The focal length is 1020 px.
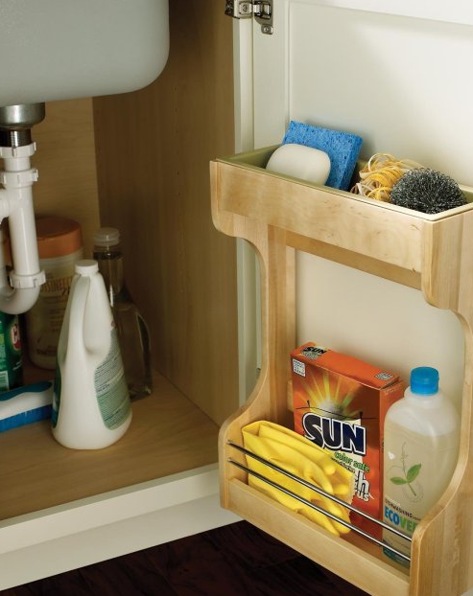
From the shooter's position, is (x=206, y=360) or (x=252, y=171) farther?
(x=206, y=360)

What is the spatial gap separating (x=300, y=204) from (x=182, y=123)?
19.5 inches

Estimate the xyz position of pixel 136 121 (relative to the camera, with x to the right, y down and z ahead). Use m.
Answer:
(-0.17, -0.31, 1.78)

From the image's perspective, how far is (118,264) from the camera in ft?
5.92

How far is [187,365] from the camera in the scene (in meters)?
1.80

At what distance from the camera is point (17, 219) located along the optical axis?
155 cm

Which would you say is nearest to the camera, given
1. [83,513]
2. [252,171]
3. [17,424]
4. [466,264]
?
[466,264]

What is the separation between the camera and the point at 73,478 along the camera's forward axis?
5.14 feet

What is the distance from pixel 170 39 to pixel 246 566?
826mm

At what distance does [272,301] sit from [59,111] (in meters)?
0.75

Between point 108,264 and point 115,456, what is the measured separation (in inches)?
14.0

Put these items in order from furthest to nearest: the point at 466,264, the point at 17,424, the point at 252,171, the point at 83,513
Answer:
the point at 17,424, the point at 83,513, the point at 252,171, the point at 466,264

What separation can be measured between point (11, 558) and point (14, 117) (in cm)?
65

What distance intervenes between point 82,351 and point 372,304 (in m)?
0.54

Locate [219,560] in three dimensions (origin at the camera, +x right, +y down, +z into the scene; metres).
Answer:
(-0.03, 0.40, 1.59)

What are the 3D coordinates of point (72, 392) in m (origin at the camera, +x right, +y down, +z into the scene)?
(-0.26, 0.15, 1.63)

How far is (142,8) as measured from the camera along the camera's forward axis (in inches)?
54.8

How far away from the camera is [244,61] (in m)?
1.41

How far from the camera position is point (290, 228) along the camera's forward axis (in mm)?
1207

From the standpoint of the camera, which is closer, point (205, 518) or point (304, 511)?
point (304, 511)

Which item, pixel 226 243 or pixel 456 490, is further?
pixel 226 243

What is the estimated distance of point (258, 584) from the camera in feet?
5.00

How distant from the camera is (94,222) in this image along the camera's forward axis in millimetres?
2037
